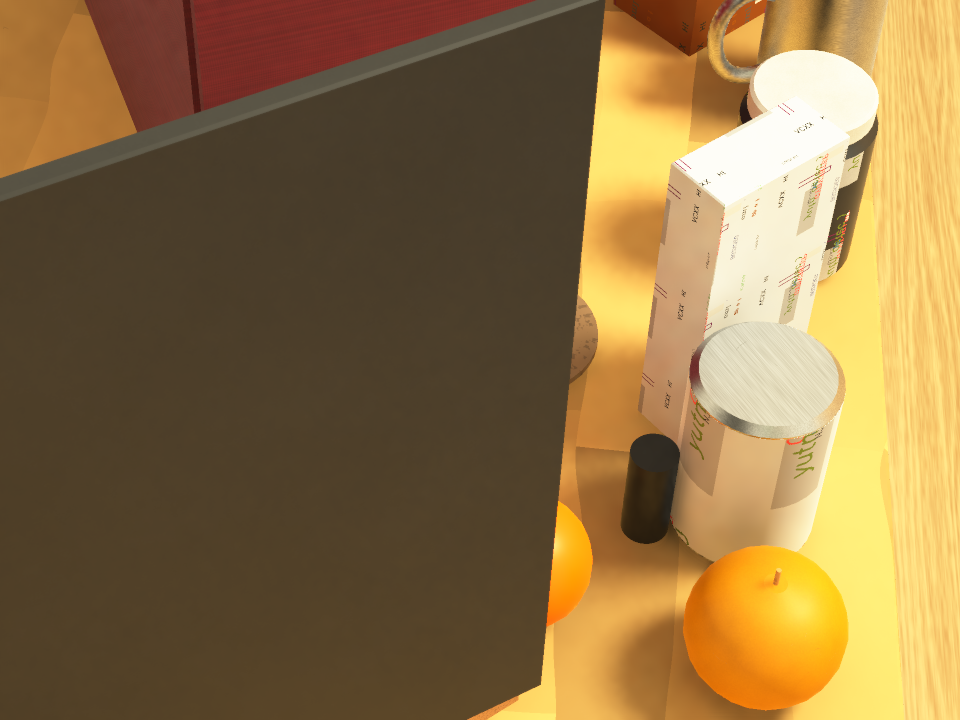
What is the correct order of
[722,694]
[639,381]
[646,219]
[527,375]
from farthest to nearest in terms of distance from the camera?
[646,219] > [639,381] > [722,694] > [527,375]

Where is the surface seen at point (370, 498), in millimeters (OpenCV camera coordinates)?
(-37, 46, 668)

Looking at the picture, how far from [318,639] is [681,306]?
0.338 meters

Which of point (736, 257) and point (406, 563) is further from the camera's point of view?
point (736, 257)

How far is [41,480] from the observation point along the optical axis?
1.893 feet

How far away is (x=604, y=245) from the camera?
1149mm

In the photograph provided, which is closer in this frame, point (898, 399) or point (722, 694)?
point (722, 694)

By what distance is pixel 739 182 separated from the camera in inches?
36.37

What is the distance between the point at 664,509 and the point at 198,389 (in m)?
0.445

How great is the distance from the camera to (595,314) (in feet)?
3.648

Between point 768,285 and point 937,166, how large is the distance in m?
1.564

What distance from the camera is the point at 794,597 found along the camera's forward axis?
0.902 meters

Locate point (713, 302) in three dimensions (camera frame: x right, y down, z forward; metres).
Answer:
(0.113, -0.028, 0.963)

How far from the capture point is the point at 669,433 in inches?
41.28

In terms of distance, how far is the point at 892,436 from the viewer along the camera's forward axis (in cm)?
218.3

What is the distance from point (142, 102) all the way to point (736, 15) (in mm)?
387

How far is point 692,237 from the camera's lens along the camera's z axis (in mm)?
946
